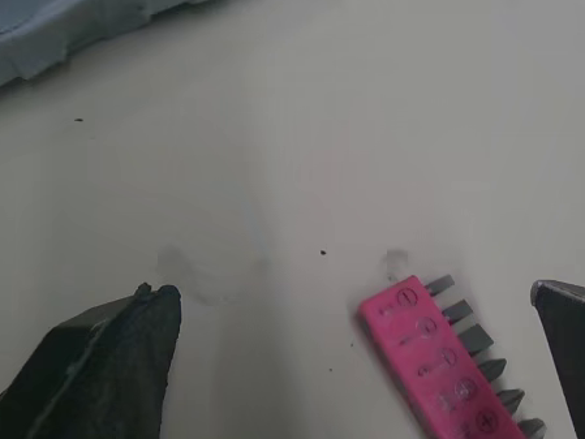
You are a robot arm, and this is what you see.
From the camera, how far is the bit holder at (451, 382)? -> about 10.3 centimetres
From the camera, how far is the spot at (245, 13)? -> about 15.8 centimetres
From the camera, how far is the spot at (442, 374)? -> about 10.4 centimetres
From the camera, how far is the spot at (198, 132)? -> about 13.7 centimetres
